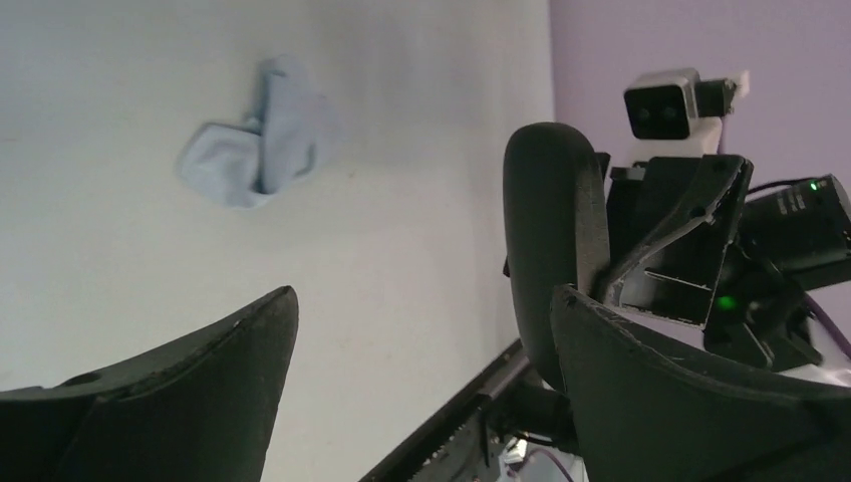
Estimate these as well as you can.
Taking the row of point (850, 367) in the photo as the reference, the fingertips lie above it.
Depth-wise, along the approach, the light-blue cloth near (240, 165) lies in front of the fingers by 12.2 centimetres.
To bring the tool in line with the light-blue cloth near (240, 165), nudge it left.
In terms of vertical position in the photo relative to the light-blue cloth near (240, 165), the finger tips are further down.
